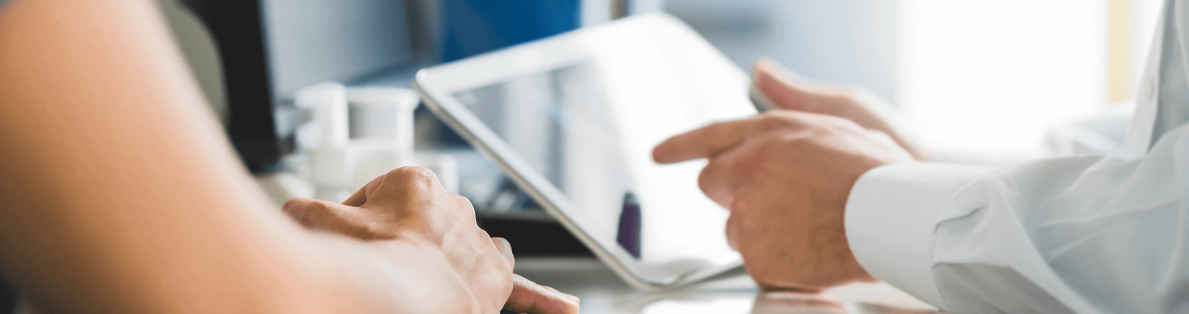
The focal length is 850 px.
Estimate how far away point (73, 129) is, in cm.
19.7
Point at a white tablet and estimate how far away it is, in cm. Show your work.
Position in the image: (605, 137)
Endpoints: (477, 56), (741, 263)
Apparent span = sqrt((741 - 477)^2 + (263 - 56)^2) = 335 px
True span ≈ 22.0 cm
Distance = focal length * true span / apparent span = 850 * 22.0 / 335 = 55.8 cm
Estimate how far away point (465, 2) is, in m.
0.758
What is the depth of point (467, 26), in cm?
76.8
